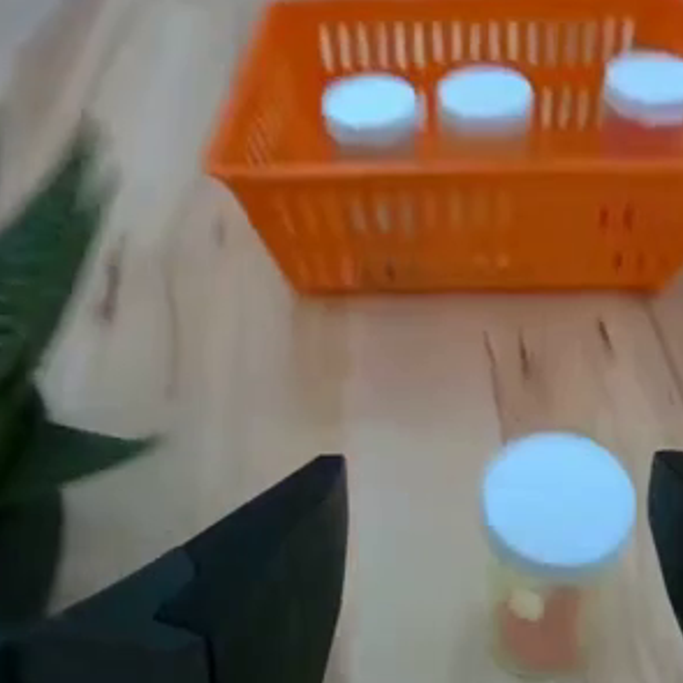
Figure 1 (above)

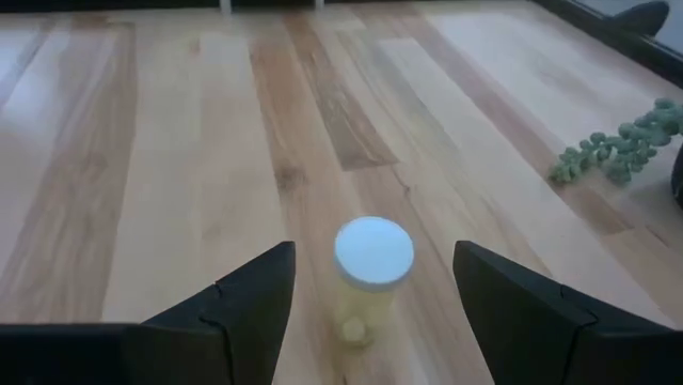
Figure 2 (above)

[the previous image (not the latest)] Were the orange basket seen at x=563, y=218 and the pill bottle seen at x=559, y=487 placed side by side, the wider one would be the orange basket.
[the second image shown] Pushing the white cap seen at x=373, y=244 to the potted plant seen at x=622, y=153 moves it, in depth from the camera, farther
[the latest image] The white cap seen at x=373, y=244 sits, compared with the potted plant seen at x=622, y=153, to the left in the photo.
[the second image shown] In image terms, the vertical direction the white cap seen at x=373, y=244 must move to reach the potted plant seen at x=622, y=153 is up.
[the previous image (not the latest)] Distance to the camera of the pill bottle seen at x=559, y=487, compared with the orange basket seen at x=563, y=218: closer.
